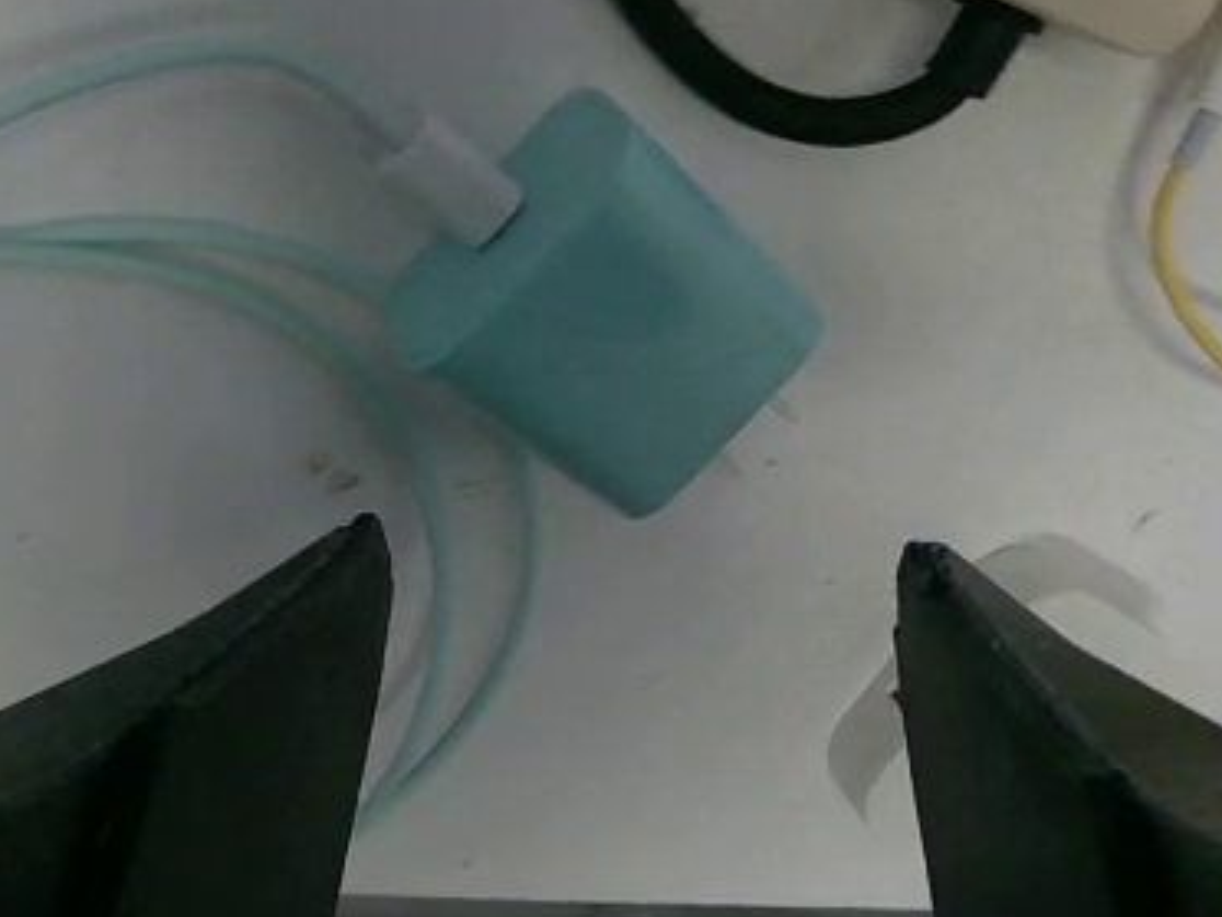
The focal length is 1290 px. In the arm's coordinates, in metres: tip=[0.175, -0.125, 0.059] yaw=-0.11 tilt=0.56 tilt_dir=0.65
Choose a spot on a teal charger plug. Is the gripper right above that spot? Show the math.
Teal charger plug: pixel (622, 327)
Spot straight below the gripper: (570, 455)
Offset right in the picture ~ 0.007 m
Offset up in the picture ~ 0.017 m
Picture right, in the arm's axes = (cos(yaw), sin(yaw)) = (cos(-0.11), sin(-0.11)) = (0.994, -0.110)
Picture up, in the arm's axes = (-sin(yaw), cos(yaw)) = (0.110, 0.994)
Move = offset right * picture right + offset up * picture up = 0.007 * (0.994, -0.110) + 0.017 * (0.110, 0.994) = (0.009, 0.016) m
New position = tip + move = (0.175, -0.125) + (0.009, 0.016) = (0.184, -0.109) m
Distance to move = sqrt(0.009**2 + 0.016**2) = 0.018 m
Lined up (within 0.02 m)? 0.018 < 0.02, so yes
